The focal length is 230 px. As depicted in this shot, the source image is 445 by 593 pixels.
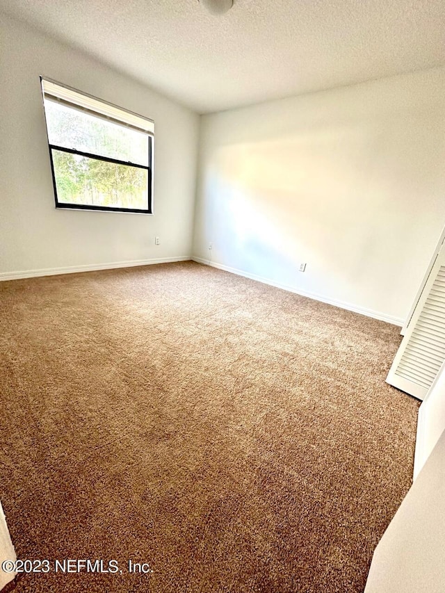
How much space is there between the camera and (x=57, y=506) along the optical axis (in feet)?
2.61

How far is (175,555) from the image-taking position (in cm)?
71

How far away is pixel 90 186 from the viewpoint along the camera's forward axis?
2914 millimetres

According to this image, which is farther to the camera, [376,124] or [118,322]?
[376,124]

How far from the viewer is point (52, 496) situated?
819mm

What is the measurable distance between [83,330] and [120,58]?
2.76 metres

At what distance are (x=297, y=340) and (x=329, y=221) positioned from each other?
65.7 inches

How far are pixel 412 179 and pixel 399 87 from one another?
0.86 m

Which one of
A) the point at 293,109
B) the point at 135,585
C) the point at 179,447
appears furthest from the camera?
the point at 293,109

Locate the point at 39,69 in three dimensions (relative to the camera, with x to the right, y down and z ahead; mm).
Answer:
(-1745, -2167, 2244)

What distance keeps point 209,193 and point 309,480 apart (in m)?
3.89

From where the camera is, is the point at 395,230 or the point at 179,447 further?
the point at 395,230

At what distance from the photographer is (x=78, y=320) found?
197cm

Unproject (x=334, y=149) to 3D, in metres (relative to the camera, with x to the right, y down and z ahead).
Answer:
(1.27, -1.68, 2.68)

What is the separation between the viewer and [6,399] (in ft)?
3.88

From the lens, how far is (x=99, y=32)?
2045 millimetres

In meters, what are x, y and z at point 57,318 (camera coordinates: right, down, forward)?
(-1.37, 0.18, 1.95)

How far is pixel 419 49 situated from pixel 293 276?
7.39 feet

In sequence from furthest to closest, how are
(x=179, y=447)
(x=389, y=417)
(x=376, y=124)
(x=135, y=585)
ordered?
(x=376, y=124), (x=389, y=417), (x=179, y=447), (x=135, y=585)

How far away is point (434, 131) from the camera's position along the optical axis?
6.98 feet

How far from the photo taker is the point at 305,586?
2.21 ft

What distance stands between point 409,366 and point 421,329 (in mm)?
259

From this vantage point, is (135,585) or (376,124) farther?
(376,124)
